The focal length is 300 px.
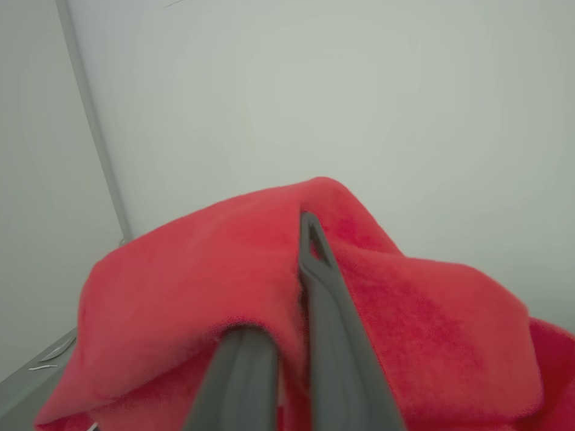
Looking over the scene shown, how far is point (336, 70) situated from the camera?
1.836ft

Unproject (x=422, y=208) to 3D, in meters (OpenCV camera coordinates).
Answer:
(0.262, -0.013, 0.593)

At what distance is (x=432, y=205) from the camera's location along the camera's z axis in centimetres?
58.3

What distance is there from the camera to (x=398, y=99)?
1.763ft

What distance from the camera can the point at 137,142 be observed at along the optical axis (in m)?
0.84

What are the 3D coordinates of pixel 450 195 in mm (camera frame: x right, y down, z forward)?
(301, -36, 564)

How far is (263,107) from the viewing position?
64.6cm

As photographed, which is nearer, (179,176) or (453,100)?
(453,100)

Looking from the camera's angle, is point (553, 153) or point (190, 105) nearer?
point (553, 153)

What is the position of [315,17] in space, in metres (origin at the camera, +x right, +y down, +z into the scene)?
(0.050, -0.357, 0.537)

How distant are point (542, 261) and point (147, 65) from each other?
0.94 metres

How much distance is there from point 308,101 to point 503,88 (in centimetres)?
32.6

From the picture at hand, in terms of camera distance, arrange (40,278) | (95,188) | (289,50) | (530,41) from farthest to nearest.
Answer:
(95,188) > (40,278) > (289,50) > (530,41)

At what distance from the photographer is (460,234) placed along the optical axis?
0.58m

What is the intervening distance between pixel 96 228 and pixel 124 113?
1.076ft

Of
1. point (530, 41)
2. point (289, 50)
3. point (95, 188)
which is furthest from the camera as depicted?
point (95, 188)

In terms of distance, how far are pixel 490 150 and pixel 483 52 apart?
15.5cm

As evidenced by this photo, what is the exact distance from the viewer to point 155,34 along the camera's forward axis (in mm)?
679

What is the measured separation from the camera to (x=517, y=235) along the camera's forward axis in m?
0.54

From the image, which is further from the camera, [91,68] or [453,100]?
[91,68]

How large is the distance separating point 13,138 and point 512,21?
0.95m

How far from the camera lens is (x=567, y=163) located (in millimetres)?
473

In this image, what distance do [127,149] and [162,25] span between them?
14.11 inches
